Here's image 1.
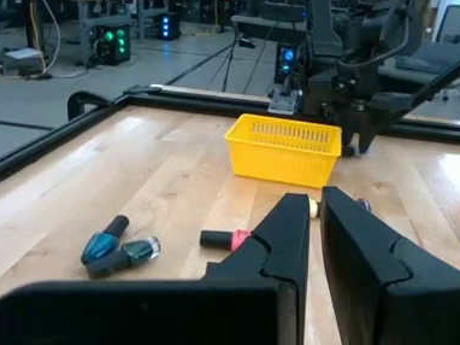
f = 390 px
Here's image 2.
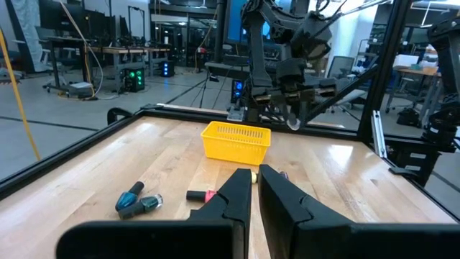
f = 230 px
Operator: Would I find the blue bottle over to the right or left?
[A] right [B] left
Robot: B
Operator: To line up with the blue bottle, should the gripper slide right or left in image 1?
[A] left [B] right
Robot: A
